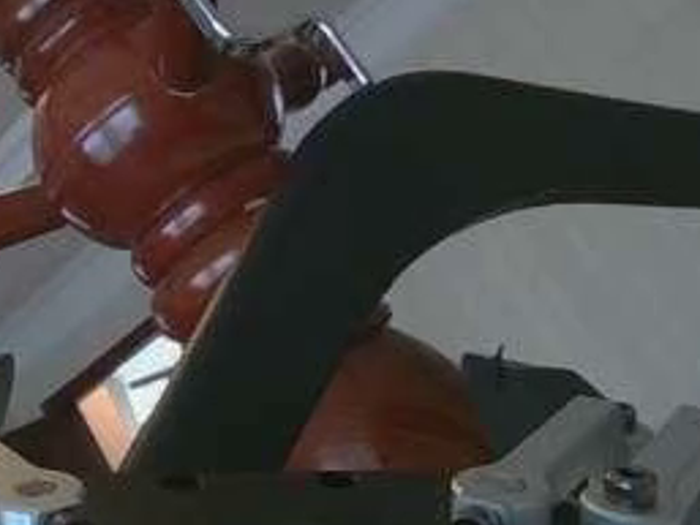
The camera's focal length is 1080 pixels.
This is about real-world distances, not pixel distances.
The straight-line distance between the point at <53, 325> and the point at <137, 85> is 4.25 metres.
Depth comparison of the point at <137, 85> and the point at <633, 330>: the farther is the point at <633, 330>.
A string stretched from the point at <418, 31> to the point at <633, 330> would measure 1.16 metres.
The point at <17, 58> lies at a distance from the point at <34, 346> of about 4.31 metres.
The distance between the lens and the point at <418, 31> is 3.62 metres.
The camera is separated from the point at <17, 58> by 0.35 metres.
